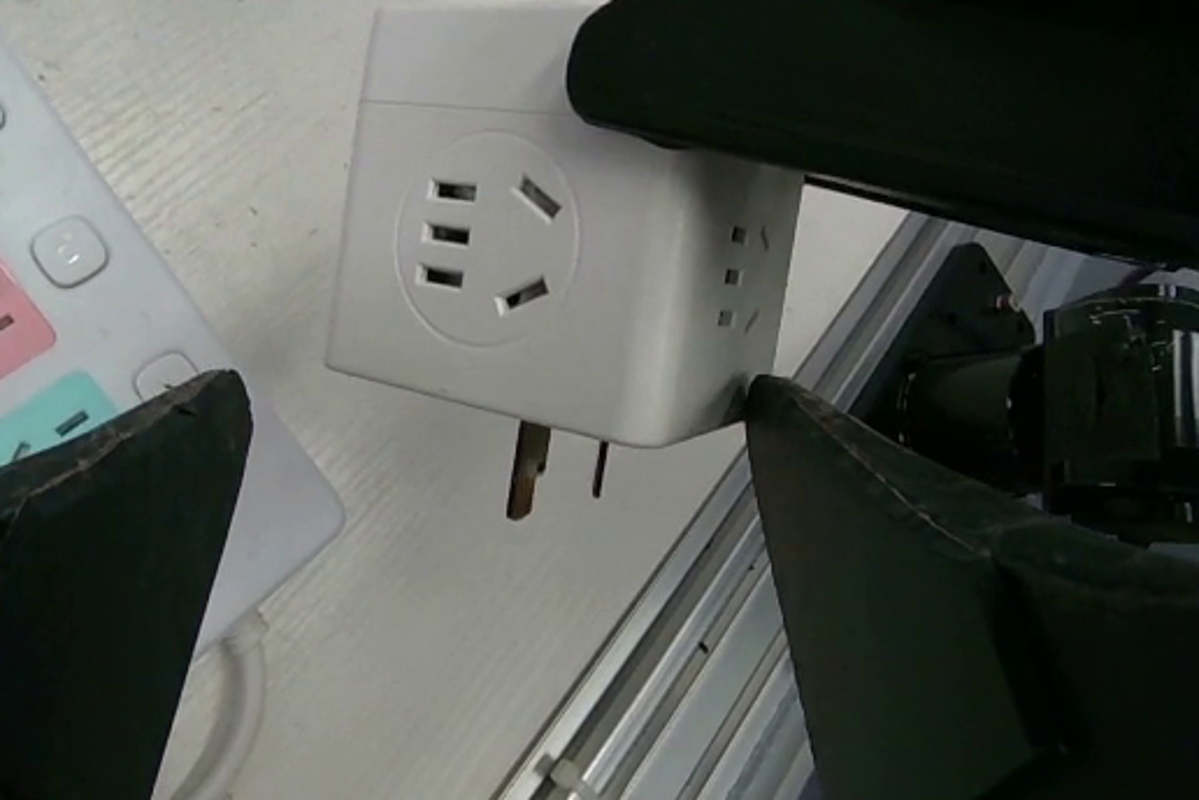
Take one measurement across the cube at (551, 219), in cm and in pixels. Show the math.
True size ≈ 6.9 cm
Opposite edges: (350, 185), (788, 259)
Size in the image = sqrt((788 - 350)^2 + (259 - 185)^2) = 444 px
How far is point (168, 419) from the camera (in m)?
0.120
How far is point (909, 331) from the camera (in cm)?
42.6
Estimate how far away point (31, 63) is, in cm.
25.8
